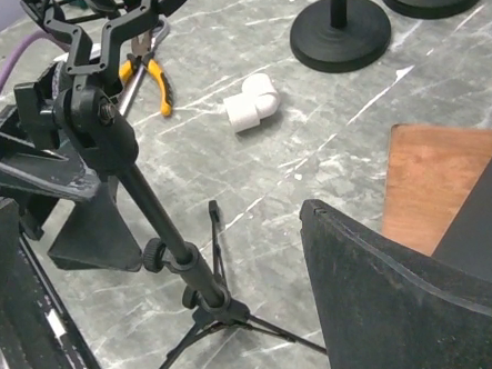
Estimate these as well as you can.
The white pipe elbow has a depth from the camera of 495 mm.
The span of the white pipe elbow from edge to edge is 56 mm.
The range from the camera to the wooden board at pixel [439, 156] is 430 mm.
